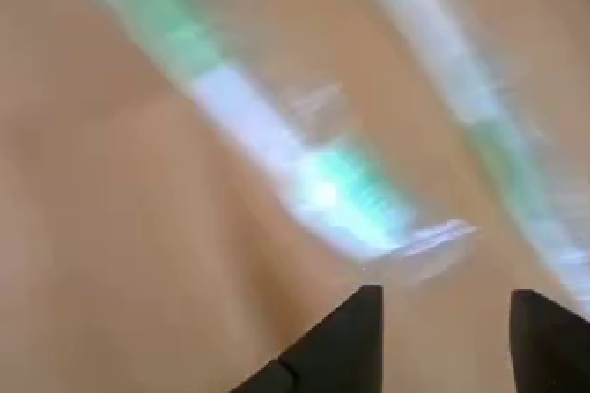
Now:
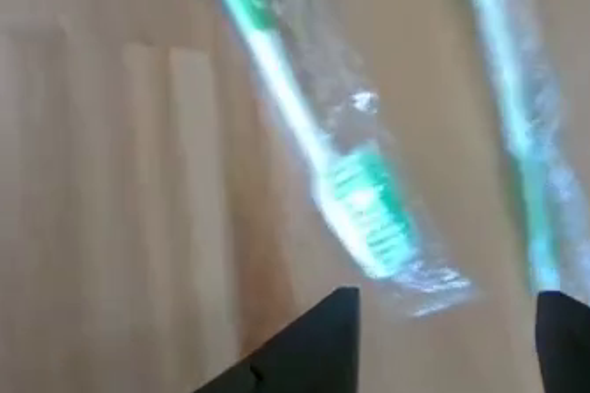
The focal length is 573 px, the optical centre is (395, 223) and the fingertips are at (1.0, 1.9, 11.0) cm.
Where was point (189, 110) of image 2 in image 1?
[171, 151]
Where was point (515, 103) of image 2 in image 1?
[465, 72]
